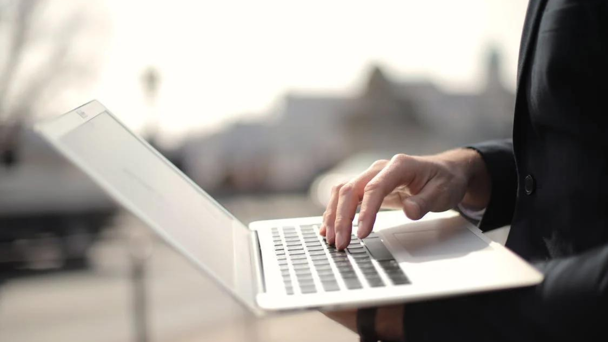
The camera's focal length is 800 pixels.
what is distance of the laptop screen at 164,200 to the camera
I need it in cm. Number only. 62.9
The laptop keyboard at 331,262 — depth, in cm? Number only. 64.0
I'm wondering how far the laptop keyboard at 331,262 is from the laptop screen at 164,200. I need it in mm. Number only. 141
